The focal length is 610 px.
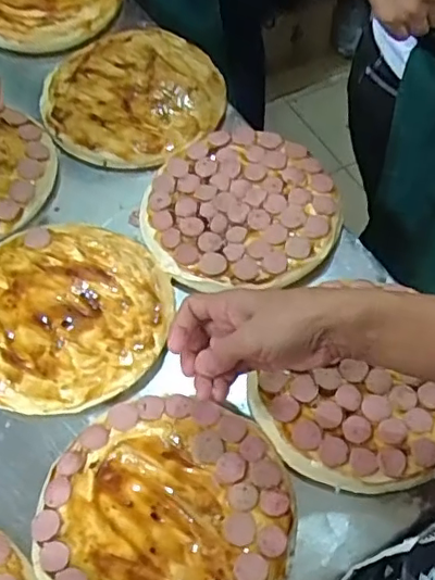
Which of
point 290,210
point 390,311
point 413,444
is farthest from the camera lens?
point 290,210

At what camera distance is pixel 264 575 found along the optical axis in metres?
0.428

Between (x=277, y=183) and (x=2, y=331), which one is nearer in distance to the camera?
(x=2, y=331)

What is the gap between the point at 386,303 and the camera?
0.407m

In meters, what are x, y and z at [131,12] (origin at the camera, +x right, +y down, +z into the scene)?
(-0.110, -0.357, 0.849)

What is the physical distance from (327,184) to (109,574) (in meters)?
0.428

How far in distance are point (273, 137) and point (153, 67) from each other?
0.613 ft

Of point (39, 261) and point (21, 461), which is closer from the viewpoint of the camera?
point (21, 461)

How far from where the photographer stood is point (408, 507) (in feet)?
1.553

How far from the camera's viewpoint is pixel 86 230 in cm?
62.3

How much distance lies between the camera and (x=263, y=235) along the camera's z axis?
1.993ft

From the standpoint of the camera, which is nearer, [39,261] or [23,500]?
[23,500]

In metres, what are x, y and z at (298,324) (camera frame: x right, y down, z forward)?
(0.055, 0.024, 0.409)

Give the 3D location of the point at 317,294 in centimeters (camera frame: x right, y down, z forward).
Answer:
(6.9, 0.4, 42.0)

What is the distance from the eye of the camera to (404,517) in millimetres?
469

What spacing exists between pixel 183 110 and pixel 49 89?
16.3 cm

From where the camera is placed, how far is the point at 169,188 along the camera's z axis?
65.3 centimetres

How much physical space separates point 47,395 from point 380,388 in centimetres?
28.6

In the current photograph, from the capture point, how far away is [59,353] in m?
0.549

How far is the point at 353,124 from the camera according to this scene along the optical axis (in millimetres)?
838

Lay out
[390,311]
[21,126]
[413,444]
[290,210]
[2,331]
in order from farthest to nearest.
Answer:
[21,126] > [290,210] > [2,331] > [413,444] > [390,311]

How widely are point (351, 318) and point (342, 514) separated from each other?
0.176 metres

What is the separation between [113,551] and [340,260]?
0.347m
